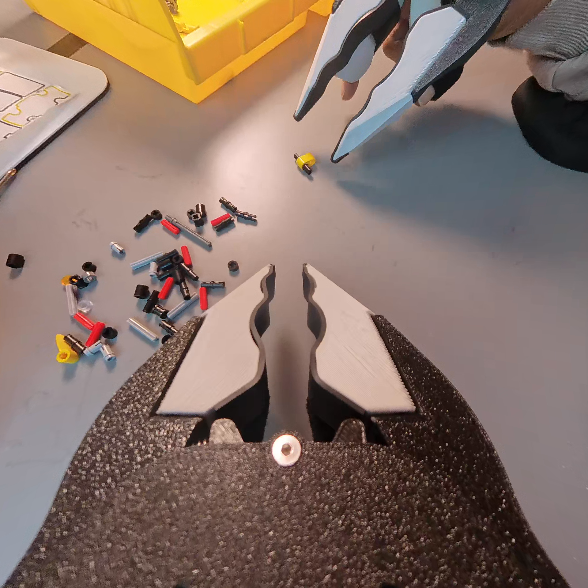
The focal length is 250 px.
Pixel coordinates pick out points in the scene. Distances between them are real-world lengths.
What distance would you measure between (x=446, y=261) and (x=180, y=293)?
0.652 feet

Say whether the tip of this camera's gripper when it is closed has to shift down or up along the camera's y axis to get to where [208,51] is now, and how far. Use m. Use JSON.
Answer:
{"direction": "up", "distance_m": 0.186}

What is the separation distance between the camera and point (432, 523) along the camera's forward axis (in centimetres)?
4.3

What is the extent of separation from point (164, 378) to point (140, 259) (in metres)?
0.137

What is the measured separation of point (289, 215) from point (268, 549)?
192 millimetres

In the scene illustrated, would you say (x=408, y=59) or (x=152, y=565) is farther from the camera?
(x=408, y=59)

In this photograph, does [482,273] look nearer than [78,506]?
No

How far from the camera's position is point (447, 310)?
0.175m

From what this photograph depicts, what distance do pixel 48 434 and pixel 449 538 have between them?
0.646ft

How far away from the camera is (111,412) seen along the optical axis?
6.3 centimetres

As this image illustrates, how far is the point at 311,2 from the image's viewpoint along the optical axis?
26.2 cm

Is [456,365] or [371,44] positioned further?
[371,44]

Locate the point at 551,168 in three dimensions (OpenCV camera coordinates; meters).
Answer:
(0.236, -0.115, 0.226)

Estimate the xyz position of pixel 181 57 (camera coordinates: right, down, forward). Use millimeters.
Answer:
(-91, -191, 199)

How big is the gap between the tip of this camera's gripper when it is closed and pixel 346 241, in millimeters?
63

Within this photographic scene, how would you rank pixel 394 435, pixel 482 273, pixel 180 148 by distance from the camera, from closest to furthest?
pixel 394 435, pixel 482 273, pixel 180 148

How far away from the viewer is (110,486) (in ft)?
0.164

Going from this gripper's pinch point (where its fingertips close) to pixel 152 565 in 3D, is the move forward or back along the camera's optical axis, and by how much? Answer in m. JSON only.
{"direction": "back", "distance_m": 0.115}

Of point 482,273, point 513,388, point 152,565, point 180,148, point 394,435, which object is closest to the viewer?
point 152,565

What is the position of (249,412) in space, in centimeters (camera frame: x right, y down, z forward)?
(-1.3, 3.4, 7.1)

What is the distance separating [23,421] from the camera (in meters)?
0.142

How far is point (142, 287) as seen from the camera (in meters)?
0.167

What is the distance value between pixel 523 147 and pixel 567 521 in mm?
290

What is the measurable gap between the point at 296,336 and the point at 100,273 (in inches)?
5.82

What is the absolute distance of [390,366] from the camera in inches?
3.00

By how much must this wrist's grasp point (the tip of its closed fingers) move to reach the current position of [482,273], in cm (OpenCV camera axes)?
(14.2, -0.1, 3.3)

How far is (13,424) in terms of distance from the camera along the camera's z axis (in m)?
0.141
